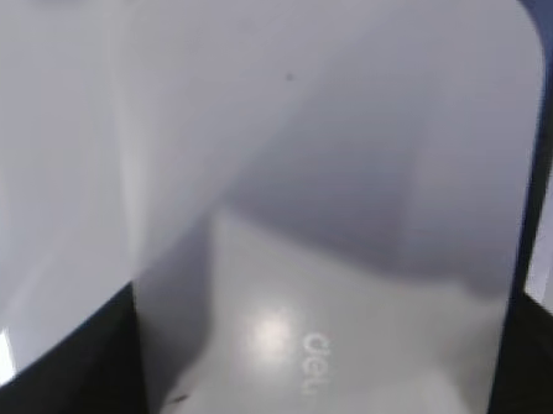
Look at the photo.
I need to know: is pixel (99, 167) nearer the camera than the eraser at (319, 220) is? no
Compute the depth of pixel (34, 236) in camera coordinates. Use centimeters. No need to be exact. Pixel (34, 236) sits about 15 cm away.
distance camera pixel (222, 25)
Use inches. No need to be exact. Maybe 3 in.
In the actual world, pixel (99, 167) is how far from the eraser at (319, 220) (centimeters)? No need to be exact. Roughly 7 cm in a straight line.
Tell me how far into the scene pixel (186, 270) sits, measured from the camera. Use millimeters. That's 99 mm.
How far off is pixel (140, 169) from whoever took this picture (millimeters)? Its depth is about 94 mm.
